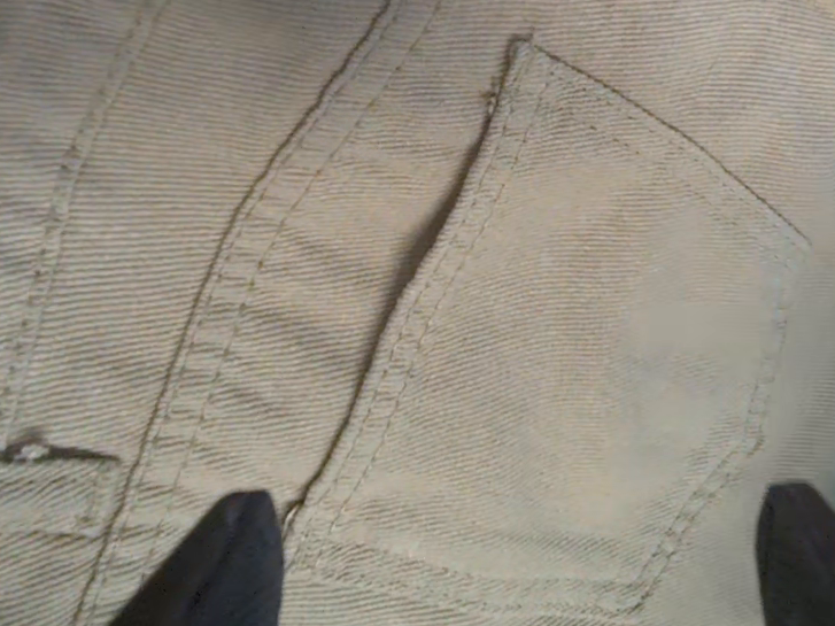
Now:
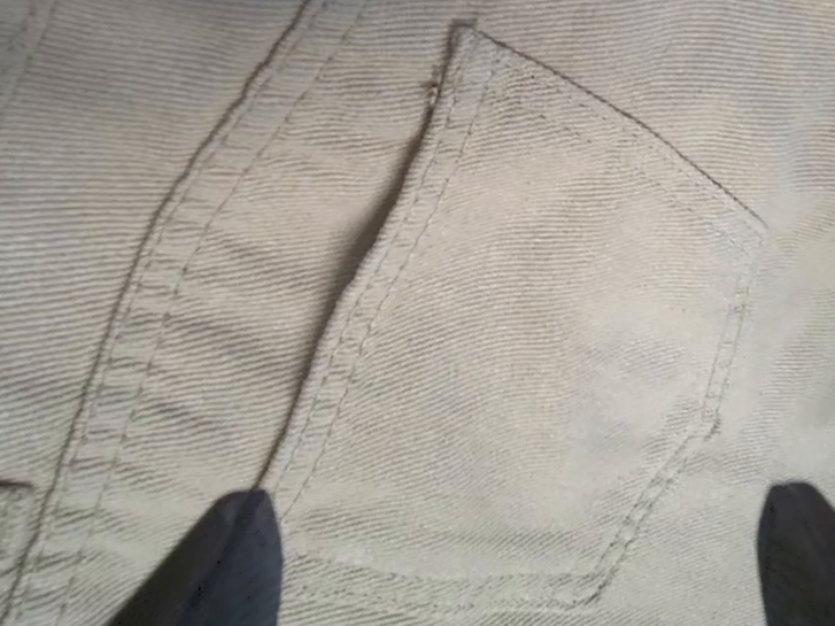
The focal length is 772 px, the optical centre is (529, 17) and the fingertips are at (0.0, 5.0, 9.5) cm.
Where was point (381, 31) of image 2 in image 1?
[445, 44]
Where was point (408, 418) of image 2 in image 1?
[462, 415]
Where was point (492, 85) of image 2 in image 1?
[546, 96]
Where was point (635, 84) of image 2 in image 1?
[682, 99]
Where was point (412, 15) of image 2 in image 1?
[474, 29]
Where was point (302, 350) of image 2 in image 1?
[364, 345]
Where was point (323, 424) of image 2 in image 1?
[382, 416]
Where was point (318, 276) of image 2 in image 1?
[381, 274]
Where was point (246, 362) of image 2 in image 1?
[313, 353]
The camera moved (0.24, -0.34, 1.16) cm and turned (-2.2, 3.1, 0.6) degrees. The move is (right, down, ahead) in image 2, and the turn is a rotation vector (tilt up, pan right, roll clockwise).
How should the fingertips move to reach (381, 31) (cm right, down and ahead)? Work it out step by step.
Match in image 1: (445, 44)
Lens distortion: small
Corrected for the turn = (445, 44) rotated by (2.2, -3.1, -0.6) degrees = (403, 16)
Shift in x = 403 - 381 = 22 px
Pixels from centre = 403 - 529 = -126 px
Depth = (focal length * move right - pixels from centre * move ahead) / shift = (772 * 0.24 - (-126) * 1.16) / 22 = (185.28 - (-146.16)) / 22 = 331.44 / 22 = 15.1 cm
Right of the camera = (x - centre x) * depth / focal length = (381 - 529) * 15.1 / 772 = -2.9 cm
Down from the camera = (y - centre y) * depth / focal length = (31 - 17) * 15.1 / 772 = 0.3 cm
From the fingertips = (right, down, depth) - fingertips = (-2.9, 0.3, 15.1) - (0.0, 5.0, 9.5) = (-2.9, -4.7, 5.6) cm
Between the fingers? no
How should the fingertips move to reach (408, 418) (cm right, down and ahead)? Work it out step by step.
Match in image 1: (462, 415)
Lens distortion: small
Corrected for the turn = (462, 415) rotated by (2.2, -3.1, -0.6) degrees = (425, 381)
Shift in y = 381 - 418 = -37 px
Pixels from centre = 381 - 17 = 364 px
Depth = (focal length * move down - pixels from centre * move ahead) / shift = (772 * (-0.34) - 364 * 1.16) / (-37) = (-262.48 - 422.24) / (-37) = -684.72 / (-37) = 18.5 cm
Right of the camera ~ -2.9 cm
Down from the camera ~ 9.0 cm
From the fingertips = (right, down, depth) - fingertips = (-2.9, 9.0, 18.5) - (0.0, 5.0, 9.5) = (-2.9, 4.0, 9.0) cm
Between the fingers? no
